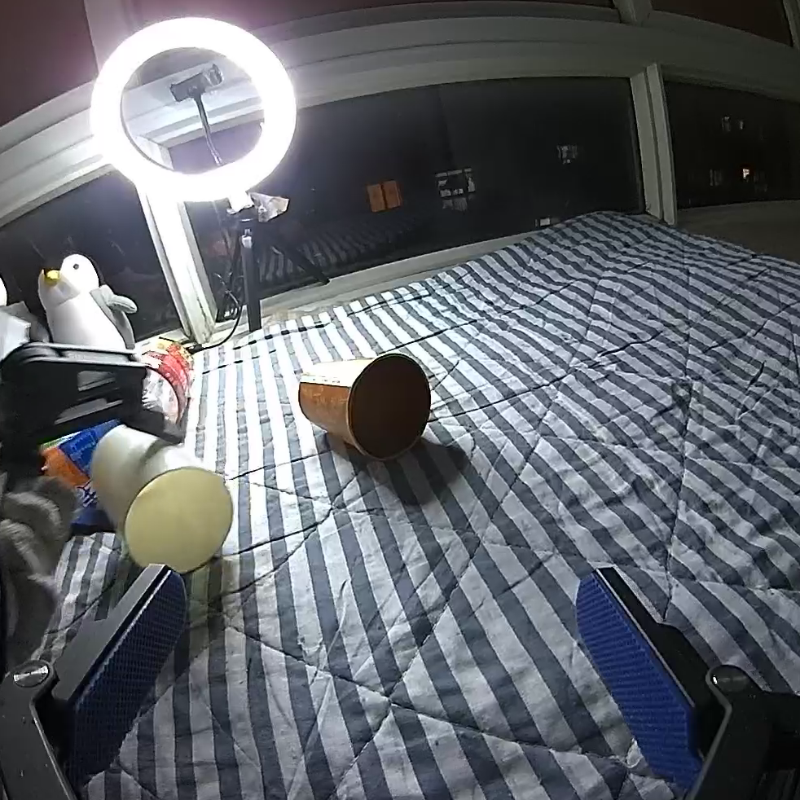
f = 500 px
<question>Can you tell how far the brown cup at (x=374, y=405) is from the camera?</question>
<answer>37.1 centimetres</answer>
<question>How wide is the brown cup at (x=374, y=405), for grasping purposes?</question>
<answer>9.1 centimetres</answer>
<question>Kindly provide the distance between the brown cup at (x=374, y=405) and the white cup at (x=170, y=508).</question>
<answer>16.6 centimetres</answer>
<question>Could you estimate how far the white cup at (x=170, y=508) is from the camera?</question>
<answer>27.3 centimetres</answer>
